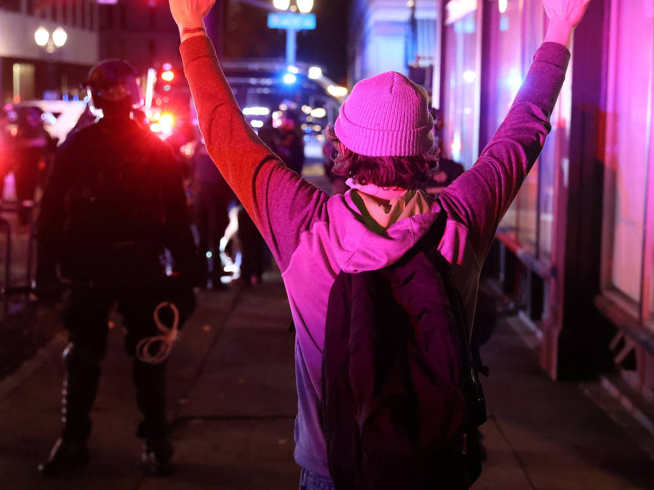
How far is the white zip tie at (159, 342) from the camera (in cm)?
454.7
